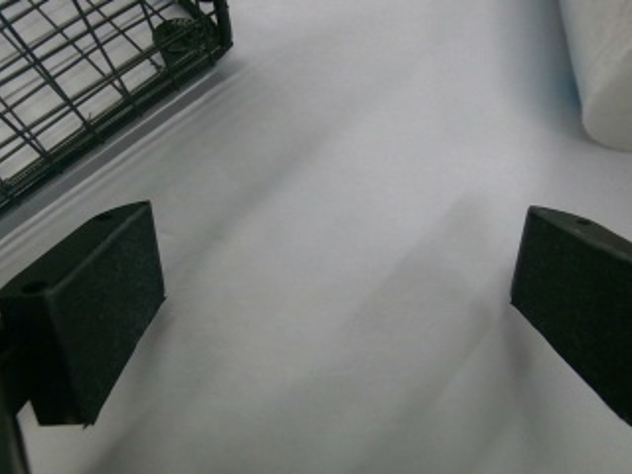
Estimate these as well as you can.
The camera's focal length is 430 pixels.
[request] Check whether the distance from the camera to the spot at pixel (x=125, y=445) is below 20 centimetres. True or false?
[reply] true
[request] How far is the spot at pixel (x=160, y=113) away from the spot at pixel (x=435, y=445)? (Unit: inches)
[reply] distance from the spot at pixel (x=160, y=113) to the spot at pixel (x=435, y=445) is roughly 5.4 inches
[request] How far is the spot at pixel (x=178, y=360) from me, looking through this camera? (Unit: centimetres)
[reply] From where the picture was taken, the spot at pixel (x=178, y=360) is about 12.2 centimetres away.
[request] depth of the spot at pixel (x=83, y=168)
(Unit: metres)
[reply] The camera sees the spot at pixel (x=83, y=168) at a depth of 0.141 metres.
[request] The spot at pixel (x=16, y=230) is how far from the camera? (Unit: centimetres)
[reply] The distance from the camera to the spot at pixel (x=16, y=230) is 13.4 centimetres.
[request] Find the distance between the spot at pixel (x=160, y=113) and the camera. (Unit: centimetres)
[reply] The spot at pixel (x=160, y=113) appears at a camera distance of 14.9 centimetres.
